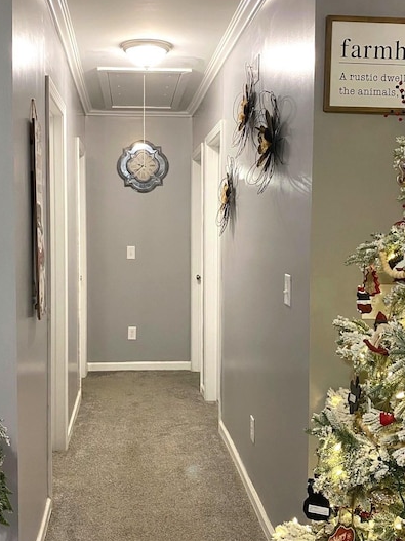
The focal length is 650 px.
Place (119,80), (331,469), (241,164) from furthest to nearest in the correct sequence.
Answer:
1. (119,80)
2. (241,164)
3. (331,469)

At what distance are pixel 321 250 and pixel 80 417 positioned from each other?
2.90 metres

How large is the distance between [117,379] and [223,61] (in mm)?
2991

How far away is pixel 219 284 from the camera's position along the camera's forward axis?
14.5 feet

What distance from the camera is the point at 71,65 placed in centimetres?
420

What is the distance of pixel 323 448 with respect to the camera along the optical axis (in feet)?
5.49

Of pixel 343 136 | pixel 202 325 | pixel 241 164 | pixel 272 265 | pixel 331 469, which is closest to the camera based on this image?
pixel 331 469

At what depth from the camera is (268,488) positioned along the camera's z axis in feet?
9.79

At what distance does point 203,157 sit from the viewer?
514cm

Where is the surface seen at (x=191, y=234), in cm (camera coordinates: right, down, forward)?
(-11, -34, 616)

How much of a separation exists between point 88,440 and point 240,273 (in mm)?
1524

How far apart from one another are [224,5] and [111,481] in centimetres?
257

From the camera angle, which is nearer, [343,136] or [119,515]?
[343,136]

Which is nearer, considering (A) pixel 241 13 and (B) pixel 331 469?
(B) pixel 331 469

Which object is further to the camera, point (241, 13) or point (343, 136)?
point (241, 13)

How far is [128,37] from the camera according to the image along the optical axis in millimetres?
3803

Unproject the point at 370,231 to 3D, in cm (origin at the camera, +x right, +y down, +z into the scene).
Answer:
(59, -14, 234)

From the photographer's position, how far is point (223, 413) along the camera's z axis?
14.1 ft

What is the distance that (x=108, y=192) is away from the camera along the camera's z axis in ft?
19.9

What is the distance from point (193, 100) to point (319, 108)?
3418 millimetres

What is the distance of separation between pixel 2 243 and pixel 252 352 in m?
1.57

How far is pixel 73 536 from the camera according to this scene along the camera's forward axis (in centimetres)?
292

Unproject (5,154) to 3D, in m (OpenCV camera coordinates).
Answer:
(-0.66, -0.39, 2.12)
